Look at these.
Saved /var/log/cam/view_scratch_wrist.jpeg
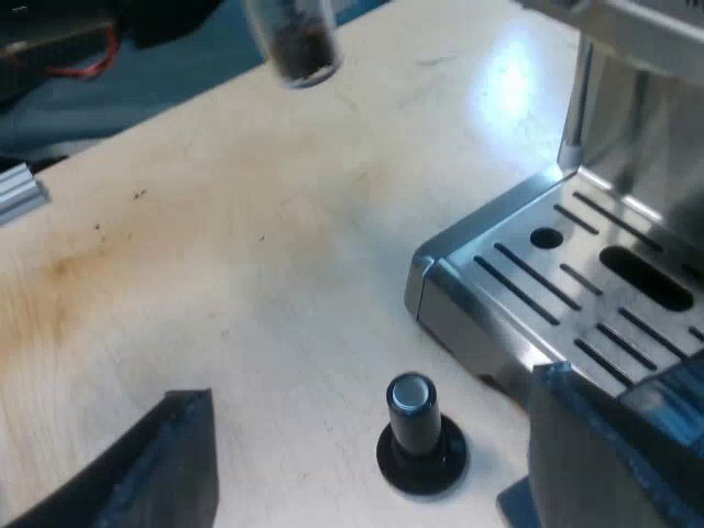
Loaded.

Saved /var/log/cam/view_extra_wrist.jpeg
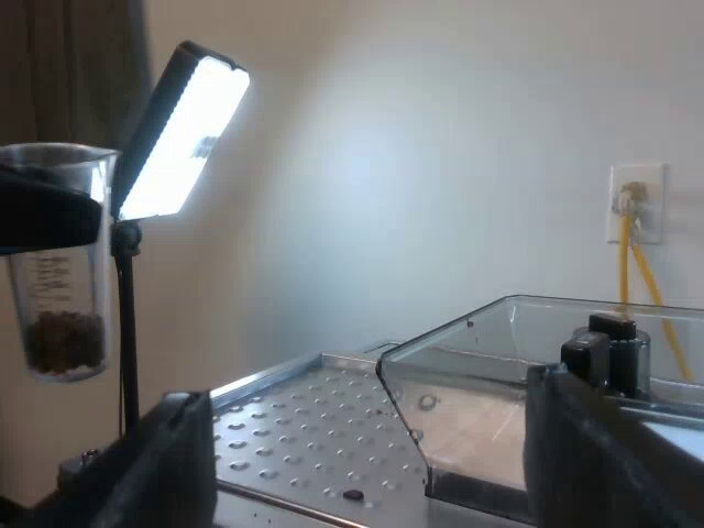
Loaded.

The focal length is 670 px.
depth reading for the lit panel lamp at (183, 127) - 931 mm
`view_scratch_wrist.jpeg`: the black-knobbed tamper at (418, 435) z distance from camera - 340 mm
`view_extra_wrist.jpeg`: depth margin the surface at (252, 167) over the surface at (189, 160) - 478 mm
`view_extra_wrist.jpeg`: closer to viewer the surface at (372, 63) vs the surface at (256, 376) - the surface at (256, 376)
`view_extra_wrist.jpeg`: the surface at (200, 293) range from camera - 1623 mm
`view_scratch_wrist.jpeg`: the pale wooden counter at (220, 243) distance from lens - 527 mm
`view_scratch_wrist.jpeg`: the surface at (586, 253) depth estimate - 390 mm
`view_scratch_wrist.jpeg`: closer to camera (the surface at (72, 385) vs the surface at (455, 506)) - the surface at (455, 506)
